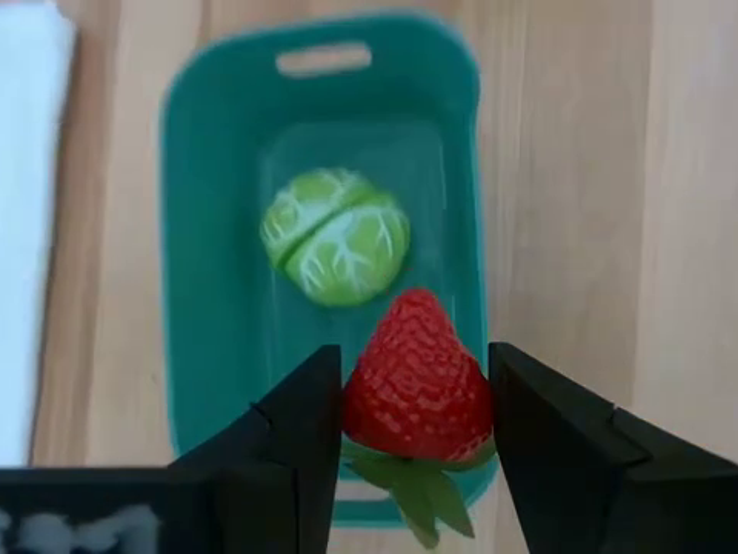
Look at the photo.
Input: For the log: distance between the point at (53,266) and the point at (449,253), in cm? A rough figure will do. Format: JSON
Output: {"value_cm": 19}
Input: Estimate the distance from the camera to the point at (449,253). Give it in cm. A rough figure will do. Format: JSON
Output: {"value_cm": 20}
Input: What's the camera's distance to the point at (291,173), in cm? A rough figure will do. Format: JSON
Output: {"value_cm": 21}
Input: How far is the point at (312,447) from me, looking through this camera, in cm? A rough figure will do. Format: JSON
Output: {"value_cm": 7}
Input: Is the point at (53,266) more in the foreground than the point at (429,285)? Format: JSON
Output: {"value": false}
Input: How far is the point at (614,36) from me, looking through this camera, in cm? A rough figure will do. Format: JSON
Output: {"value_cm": 20}
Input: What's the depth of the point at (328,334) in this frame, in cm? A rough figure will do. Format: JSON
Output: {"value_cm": 21}
